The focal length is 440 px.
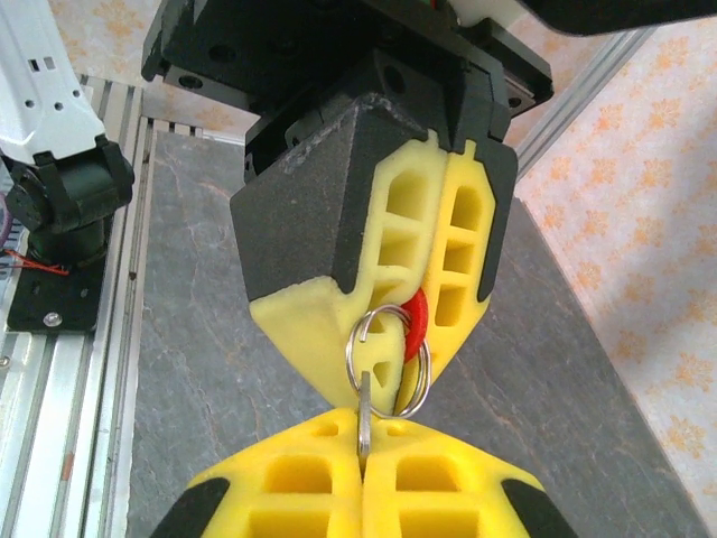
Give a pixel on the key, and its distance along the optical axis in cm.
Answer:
(365, 406), 8.5 cm

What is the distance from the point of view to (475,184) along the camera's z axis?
107 mm

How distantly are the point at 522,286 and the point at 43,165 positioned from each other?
2.202ft

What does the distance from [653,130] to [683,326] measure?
317mm

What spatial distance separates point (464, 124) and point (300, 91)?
0.041 meters

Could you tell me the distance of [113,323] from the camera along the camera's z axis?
43.4 centimetres

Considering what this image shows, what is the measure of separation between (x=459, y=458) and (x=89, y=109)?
0.400m

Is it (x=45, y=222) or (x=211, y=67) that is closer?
(x=211, y=67)

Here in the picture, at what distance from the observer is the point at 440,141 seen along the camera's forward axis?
3.88 inches

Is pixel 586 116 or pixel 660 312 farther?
pixel 586 116

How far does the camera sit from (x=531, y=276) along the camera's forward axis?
0.775m

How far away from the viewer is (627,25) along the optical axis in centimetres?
8.5

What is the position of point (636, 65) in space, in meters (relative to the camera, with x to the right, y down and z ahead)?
(0.468, -0.341, 0.741)

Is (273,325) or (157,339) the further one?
(157,339)

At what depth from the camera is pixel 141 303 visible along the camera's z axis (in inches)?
18.01

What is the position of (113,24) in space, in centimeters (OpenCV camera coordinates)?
(-33.3, -32.2, 57.9)

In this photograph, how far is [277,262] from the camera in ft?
0.321

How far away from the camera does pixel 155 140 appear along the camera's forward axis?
60.5cm

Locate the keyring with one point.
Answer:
[417, 324]
